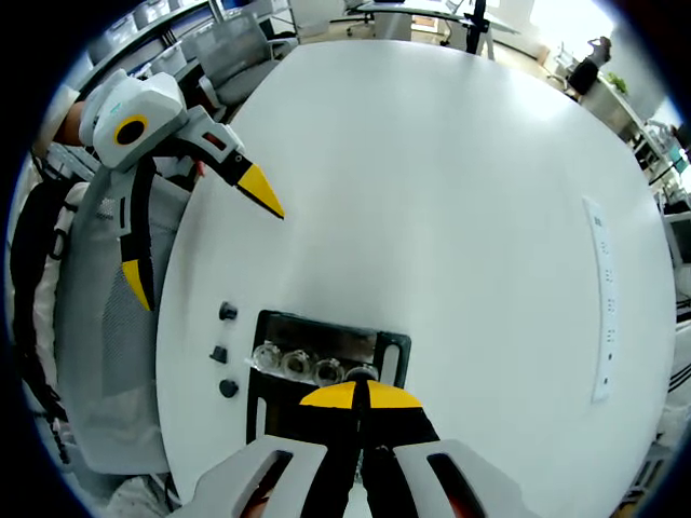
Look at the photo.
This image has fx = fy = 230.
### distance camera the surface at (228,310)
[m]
0.194 m

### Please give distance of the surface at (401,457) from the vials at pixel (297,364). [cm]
10.7 cm

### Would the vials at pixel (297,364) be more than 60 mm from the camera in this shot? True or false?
true

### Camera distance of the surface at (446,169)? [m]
0.224 m

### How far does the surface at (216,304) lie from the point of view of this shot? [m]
0.209 m

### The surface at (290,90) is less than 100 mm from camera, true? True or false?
false

